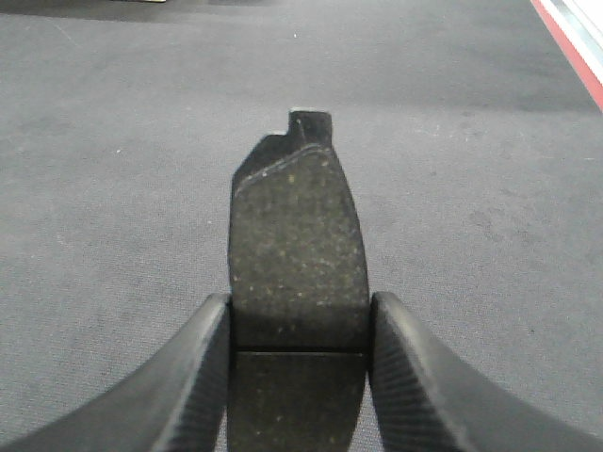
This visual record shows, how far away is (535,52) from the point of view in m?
0.775

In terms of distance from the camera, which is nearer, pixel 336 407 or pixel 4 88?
pixel 336 407

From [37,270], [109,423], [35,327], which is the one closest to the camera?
[109,423]

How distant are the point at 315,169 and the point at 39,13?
1051 mm

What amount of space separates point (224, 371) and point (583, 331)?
0.365 meters

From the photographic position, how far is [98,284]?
41.4 centimetres

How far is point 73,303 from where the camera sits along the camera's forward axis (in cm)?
39.9

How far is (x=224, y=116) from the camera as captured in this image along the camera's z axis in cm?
63.0

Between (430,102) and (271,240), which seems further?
(430,102)

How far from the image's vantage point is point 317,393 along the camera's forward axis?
12.0cm

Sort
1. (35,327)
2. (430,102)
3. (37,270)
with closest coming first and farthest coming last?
1. (35,327)
2. (37,270)
3. (430,102)

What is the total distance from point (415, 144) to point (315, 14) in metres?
0.475

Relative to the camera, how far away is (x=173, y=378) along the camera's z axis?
3.05 inches

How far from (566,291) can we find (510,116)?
30.0 centimetres

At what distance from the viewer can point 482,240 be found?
0.450 m

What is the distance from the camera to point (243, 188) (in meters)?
0.115

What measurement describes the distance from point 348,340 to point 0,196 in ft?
1.690

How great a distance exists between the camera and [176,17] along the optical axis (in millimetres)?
913

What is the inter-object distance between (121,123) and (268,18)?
1.407 ft

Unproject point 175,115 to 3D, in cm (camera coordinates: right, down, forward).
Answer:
(-17.0, -13.0, 63.2)

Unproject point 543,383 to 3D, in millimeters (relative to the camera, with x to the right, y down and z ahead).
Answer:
(175, 125, 341)

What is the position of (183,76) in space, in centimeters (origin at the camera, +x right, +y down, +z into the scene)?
(-18.2, -20.7, 71.9)

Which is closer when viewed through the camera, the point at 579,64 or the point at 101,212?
the point at 101,212
